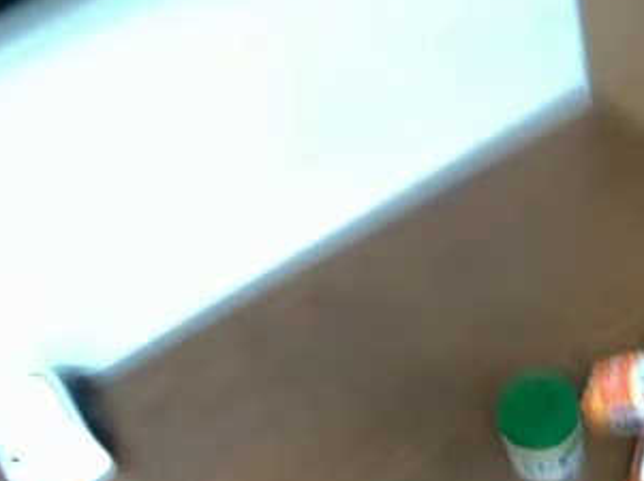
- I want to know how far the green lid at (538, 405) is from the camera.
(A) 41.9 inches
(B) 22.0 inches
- B
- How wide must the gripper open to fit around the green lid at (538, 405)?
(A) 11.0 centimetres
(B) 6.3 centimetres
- B
